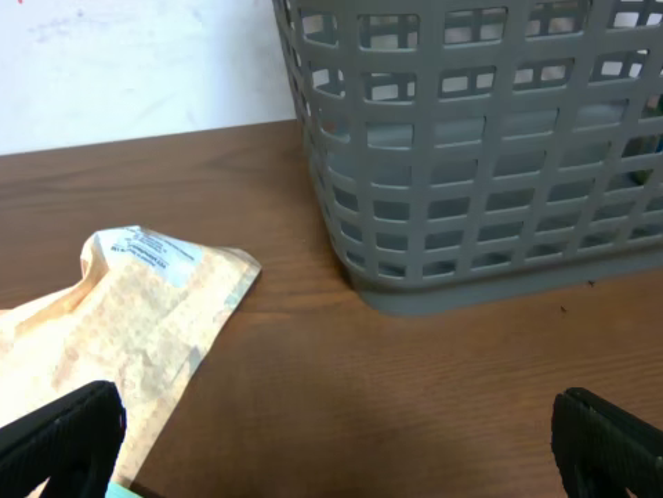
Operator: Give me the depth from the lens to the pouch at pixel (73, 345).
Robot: That's 26.0 cm.
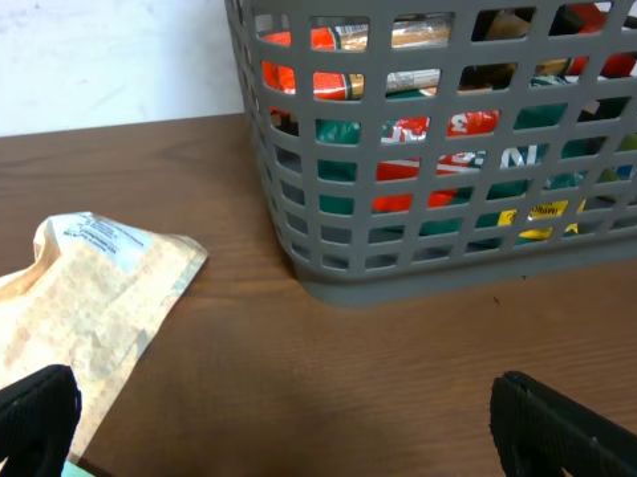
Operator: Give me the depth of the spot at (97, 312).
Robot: That's 27.5 cm.
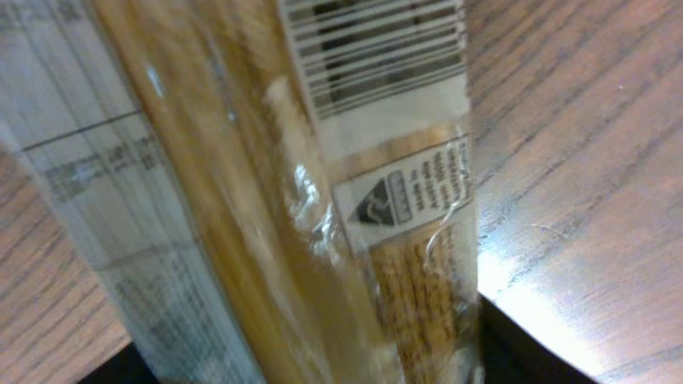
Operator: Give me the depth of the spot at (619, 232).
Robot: That's 8.9 cm.
